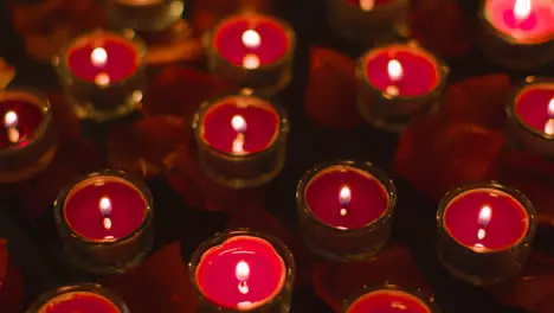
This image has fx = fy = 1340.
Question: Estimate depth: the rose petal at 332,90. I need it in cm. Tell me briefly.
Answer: About 61.2 centimeters.

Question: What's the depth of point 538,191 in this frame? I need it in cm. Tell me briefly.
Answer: Roughly 57.0 centimeters from the viewpoint.

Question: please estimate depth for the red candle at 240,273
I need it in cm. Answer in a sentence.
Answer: It's roughly 53.7 centimeters from the lens.

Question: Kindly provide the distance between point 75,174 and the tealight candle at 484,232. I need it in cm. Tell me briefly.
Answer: About 17.8 centimeters apart.

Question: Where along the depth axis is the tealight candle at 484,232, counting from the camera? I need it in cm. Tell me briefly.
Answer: 55.7 centimeters from the camera.

